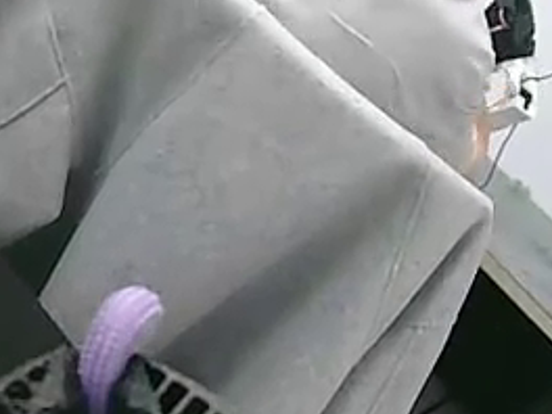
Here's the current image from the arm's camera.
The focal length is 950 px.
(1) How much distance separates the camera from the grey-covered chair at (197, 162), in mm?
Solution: About 778 mm from the camera.
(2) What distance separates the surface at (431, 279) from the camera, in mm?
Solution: Looks like 824 mm.
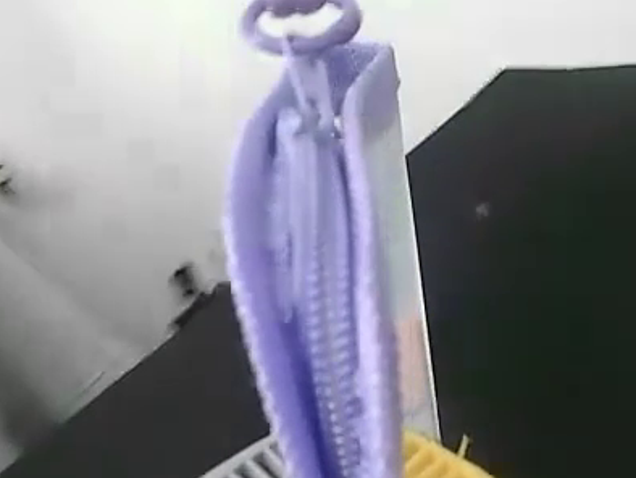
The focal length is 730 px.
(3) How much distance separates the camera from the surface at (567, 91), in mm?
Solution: About 696 mm from the camera.
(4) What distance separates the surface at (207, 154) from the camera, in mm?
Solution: Looks like 1975 mm.
